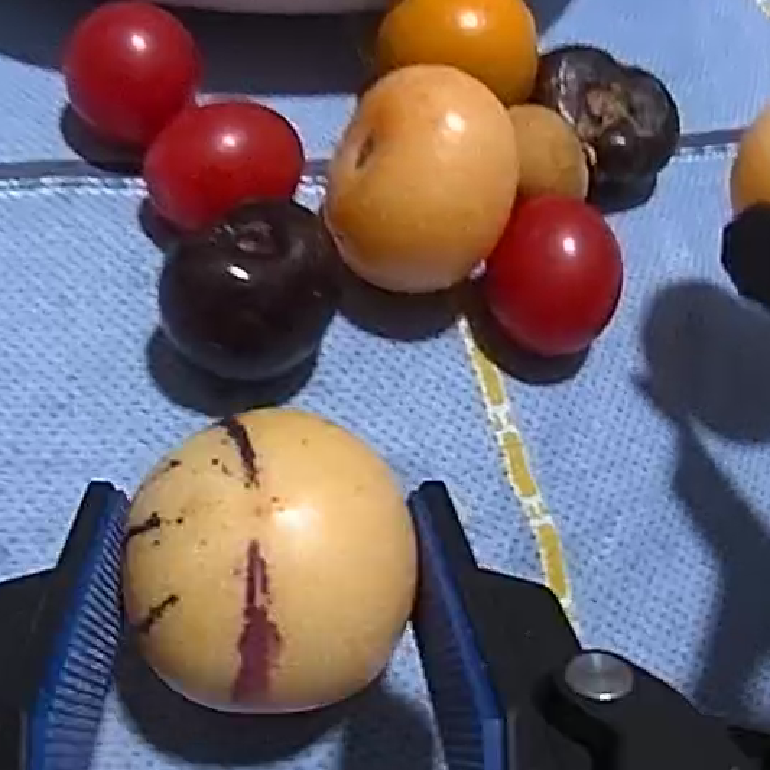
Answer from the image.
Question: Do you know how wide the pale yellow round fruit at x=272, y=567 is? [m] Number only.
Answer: 0.036

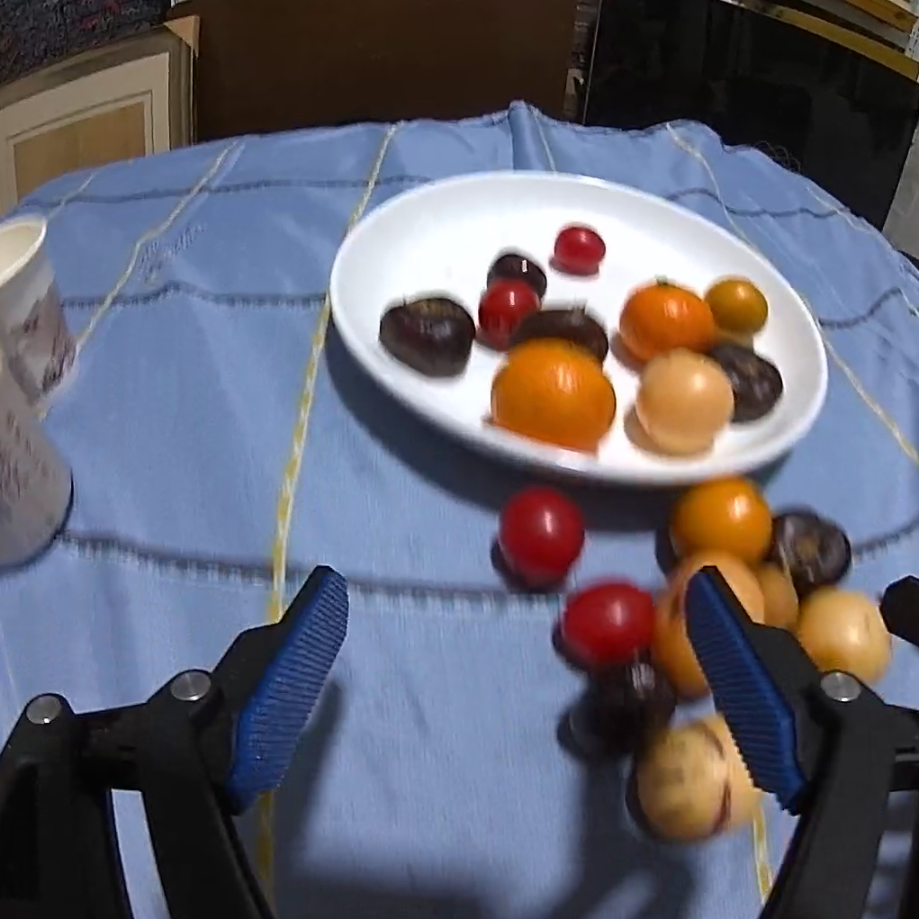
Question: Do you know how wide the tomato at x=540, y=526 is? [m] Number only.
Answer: 0.029

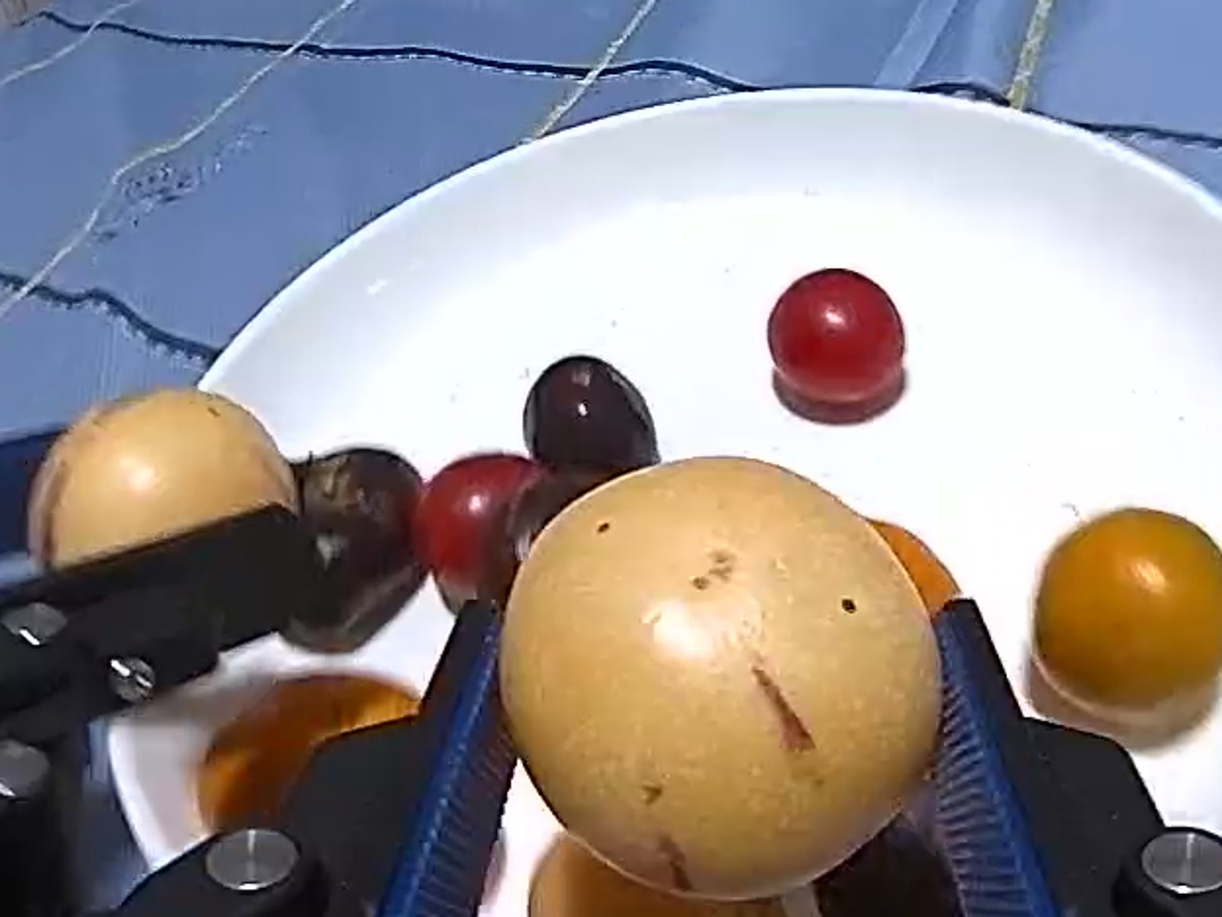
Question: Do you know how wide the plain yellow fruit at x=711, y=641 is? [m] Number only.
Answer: 0.038

